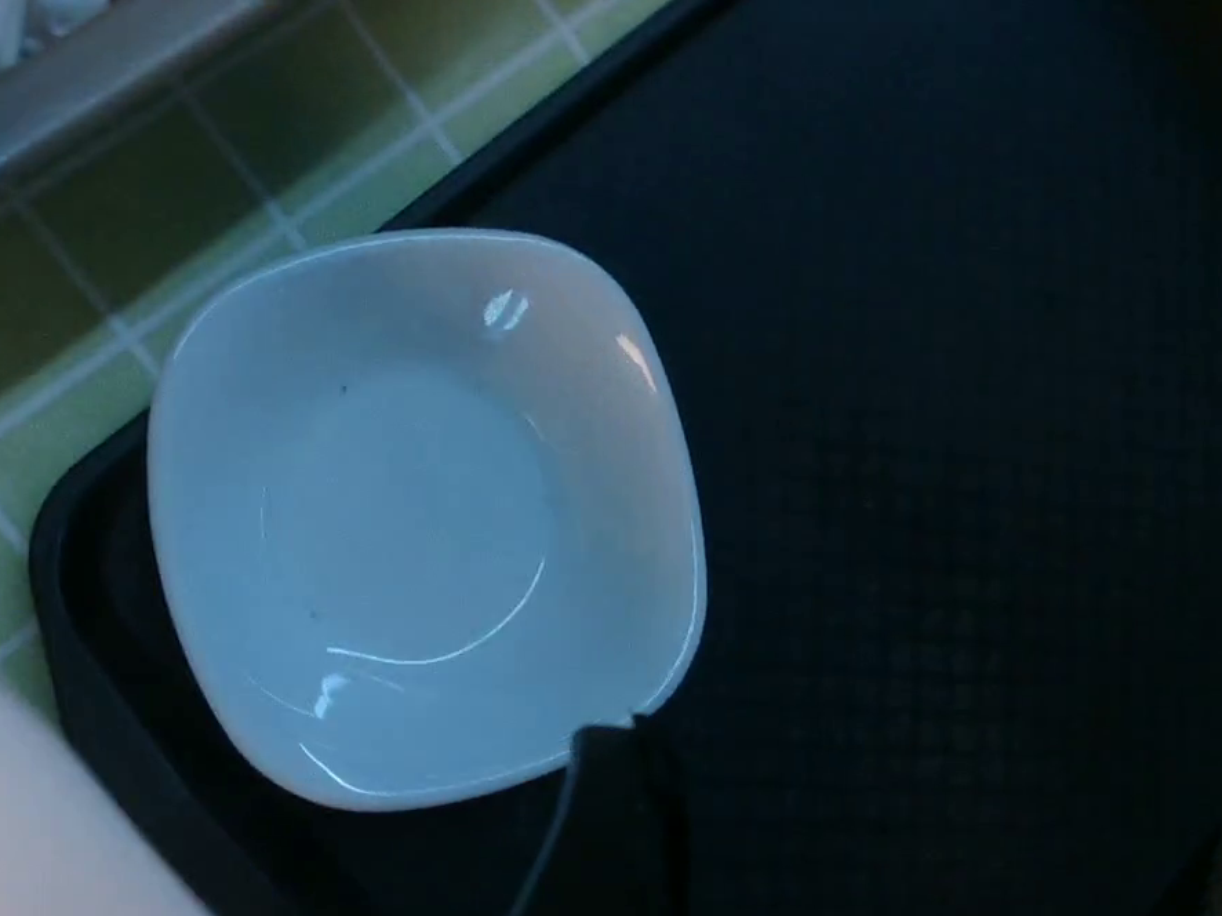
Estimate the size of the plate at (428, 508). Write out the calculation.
Physical size ≈ 13.0 cm
Opposite edges: (354, 241), (495, 789)
Size in the image = sqrt((495 - 354)^2 + (789 - 241)^2) = 566 px
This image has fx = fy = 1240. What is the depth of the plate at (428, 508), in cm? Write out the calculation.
Depth = focal length * physical size / size in the image = 1240 * 13.0 / 566 = 28.5 cm
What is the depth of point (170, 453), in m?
0.265
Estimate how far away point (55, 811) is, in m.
0.145
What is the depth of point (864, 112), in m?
0.364
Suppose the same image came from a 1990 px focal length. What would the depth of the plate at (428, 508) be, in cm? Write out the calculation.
Depth = focal length * physical size / size in the image = 1990 * 13.0 / 566 = 45.7 cm
